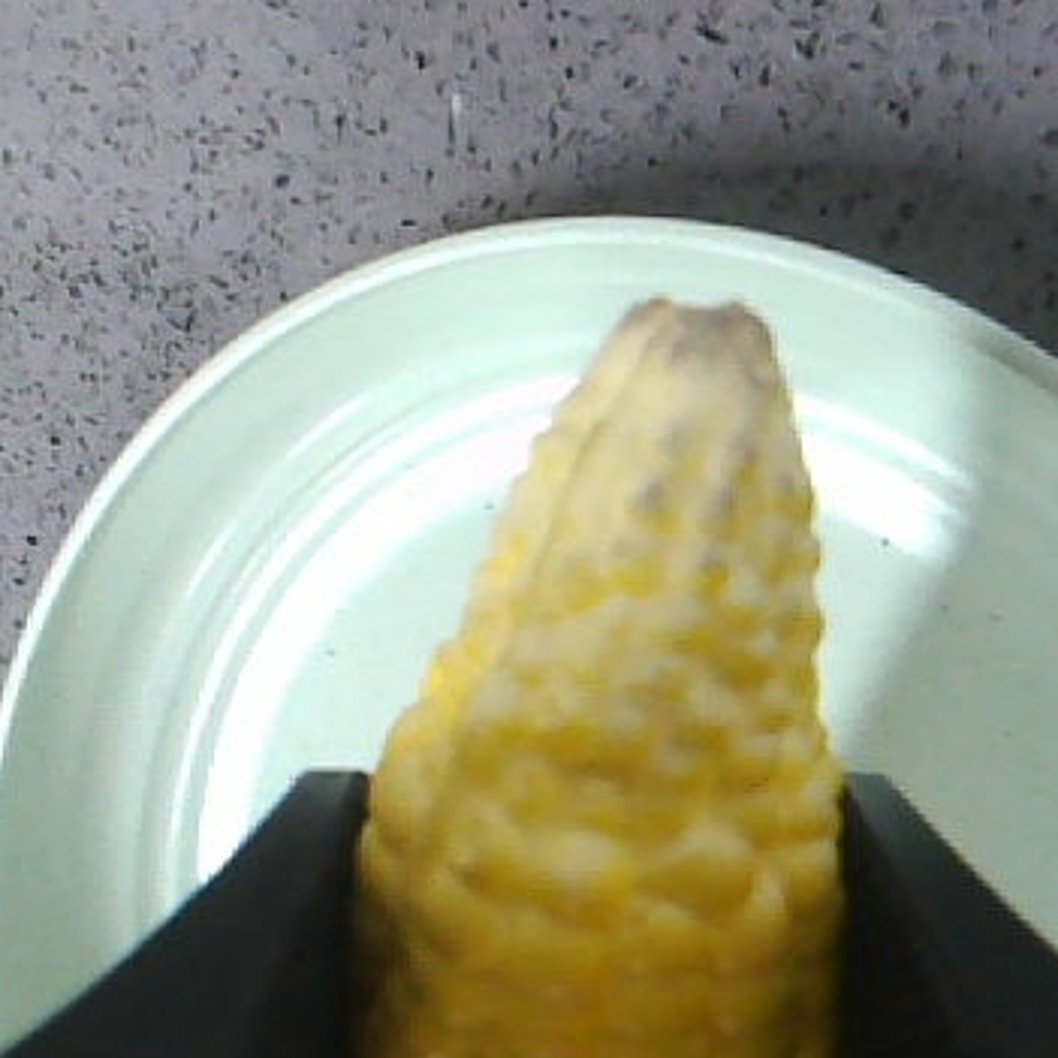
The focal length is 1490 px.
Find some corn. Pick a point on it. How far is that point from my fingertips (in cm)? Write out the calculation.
Where the fingertips would meet: pixel (601, 877), depth ≈ 12.0 cm
Corn: pixel (604, 860), depth ≈ 10.0 cm
Forward = object depth - fingertip depth = 10.0 - 12.0 = -2.0 cm
Right of the fingertips ≈ 0.0 cm
Down from the fingertips ≈ -0.6 cm
Total distance = √(forward² + right² + down²) = √((-2.0)² + 0.0² + (-0.6)²) = 2.1 cm
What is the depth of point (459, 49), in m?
0.22
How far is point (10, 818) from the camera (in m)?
0.23
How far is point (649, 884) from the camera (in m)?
0.10
